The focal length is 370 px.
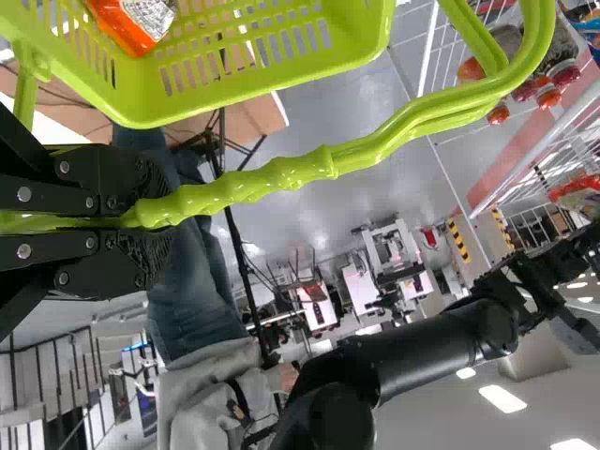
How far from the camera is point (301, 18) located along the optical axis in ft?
1.322

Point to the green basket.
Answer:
[252,47]

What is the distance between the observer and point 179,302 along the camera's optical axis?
114.1cm

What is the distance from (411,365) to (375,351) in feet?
0.138

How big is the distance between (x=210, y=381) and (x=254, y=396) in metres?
0.141

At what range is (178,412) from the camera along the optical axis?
109.5 cm

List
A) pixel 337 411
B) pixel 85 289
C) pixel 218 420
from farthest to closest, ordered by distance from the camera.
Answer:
pixel 218 420 → pixel 337 411 → pixel 85 289

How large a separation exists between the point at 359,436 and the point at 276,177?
0.845 feet

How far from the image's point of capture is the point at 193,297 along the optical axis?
115.4 cm

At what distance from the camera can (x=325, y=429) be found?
12.55 inches

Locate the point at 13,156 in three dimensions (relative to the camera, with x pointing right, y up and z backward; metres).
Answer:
(-0.106, 0.024, -0.135)

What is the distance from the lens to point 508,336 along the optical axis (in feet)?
1.467

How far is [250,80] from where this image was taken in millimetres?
401

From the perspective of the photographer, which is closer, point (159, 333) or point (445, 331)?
point (445, 331)

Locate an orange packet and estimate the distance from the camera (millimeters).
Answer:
[131, 23], 352 millimeters

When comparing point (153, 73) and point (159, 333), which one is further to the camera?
point (159, 333)

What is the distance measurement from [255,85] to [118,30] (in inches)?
5.55

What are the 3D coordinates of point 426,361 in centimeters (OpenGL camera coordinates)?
(13.9, -15.4, -40.3)

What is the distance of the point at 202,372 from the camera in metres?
1.108
